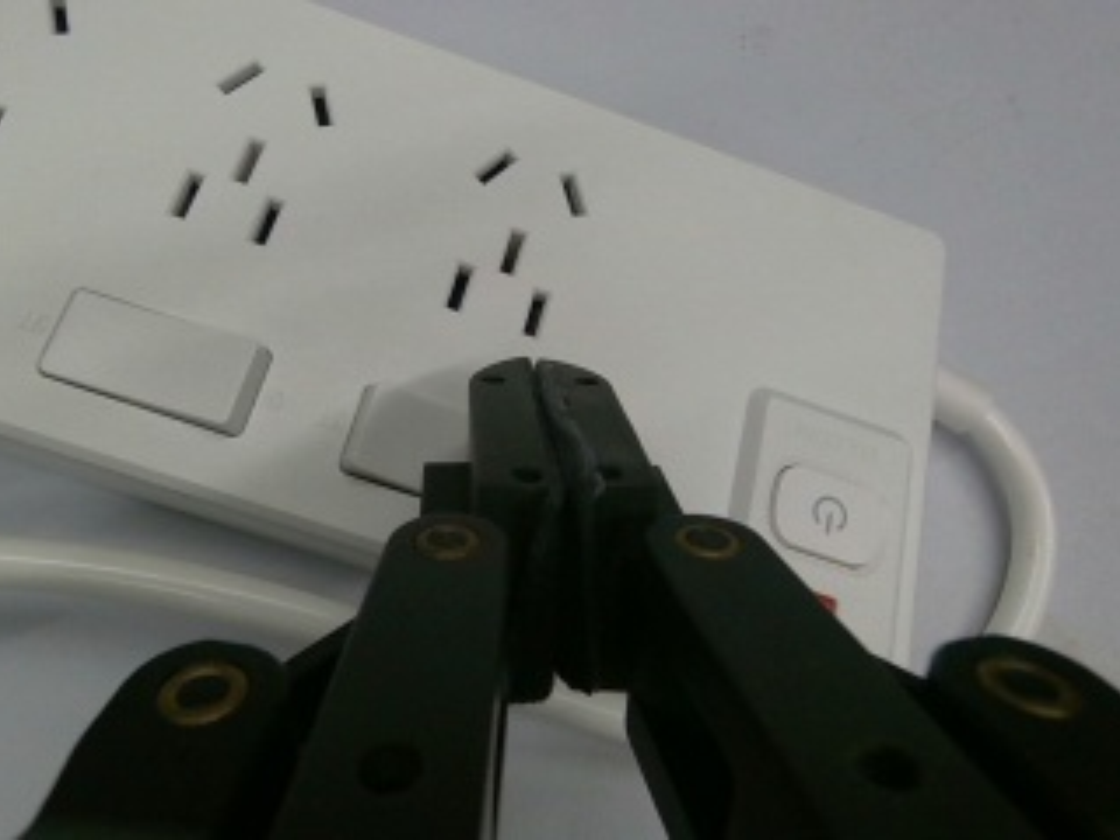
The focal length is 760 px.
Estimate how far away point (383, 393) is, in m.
0.11
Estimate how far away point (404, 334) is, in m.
0.12
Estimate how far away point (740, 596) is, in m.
0.07
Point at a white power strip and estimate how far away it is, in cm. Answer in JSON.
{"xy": [141, 232], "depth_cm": 11.3}
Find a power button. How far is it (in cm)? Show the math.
Location: (827, 509)
Edge pixels: (774, 497), (882, 537)
Span in pixels = sqrt((882 - 774)**2 + (537 - 497)**2) = 115 px
Real span ~ 1.8 cm
Distance = focal length * real span / span in pixels = 760 * 1.8 / 115 = 11.9 cm
